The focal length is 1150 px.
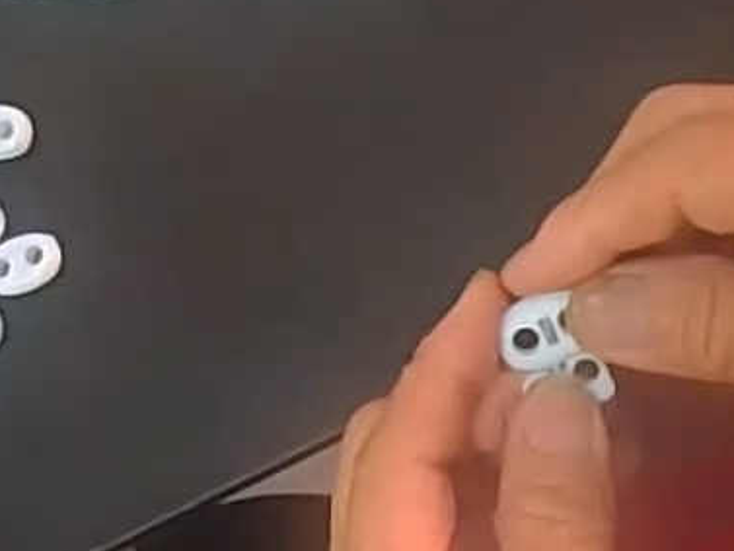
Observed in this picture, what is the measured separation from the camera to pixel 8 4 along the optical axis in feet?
1.110

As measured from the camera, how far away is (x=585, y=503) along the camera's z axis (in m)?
0.223

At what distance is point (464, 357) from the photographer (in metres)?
0.228

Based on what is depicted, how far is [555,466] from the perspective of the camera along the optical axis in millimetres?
226

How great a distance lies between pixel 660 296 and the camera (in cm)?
22.0

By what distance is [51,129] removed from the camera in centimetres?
33.4

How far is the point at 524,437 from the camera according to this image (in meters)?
0.231

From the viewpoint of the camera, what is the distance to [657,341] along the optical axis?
222 millimetres
